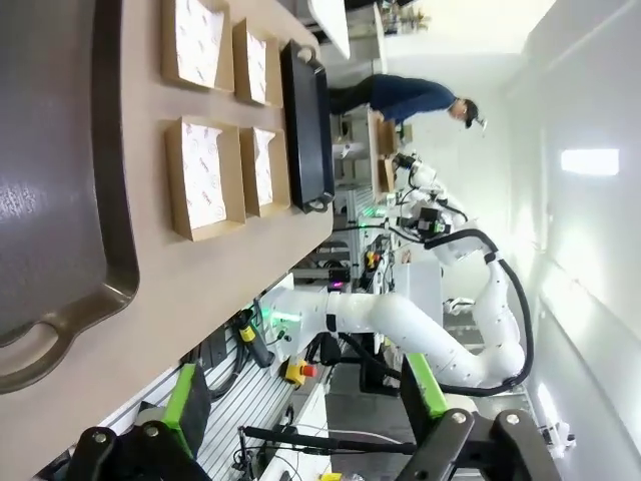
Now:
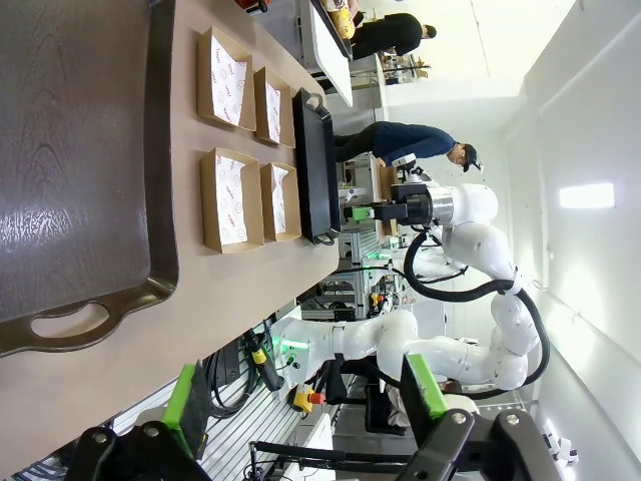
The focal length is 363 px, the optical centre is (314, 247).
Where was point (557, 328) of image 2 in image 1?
[554, 293]
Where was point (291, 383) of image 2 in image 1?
[283, 356]
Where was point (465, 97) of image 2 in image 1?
[466, 52]
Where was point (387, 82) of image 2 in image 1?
[385, 34]
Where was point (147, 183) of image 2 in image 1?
[96, 169]
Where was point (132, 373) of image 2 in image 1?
[94, 392]
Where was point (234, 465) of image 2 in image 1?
[225, 447]
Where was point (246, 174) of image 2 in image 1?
[224, 142]
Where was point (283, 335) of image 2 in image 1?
[274, 306]
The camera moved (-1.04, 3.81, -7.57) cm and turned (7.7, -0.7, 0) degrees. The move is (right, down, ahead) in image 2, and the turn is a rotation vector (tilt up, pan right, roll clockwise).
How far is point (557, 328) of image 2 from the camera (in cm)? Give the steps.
Match in image 1: (554, 293)
Lens distortion: too large to triangulate
Depth by eye: about 304.9 cm
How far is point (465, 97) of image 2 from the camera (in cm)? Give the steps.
Match in image 1: (466, 52)
Lens distortion: too large to triangulate
Depth by eye: about 376.1 cm
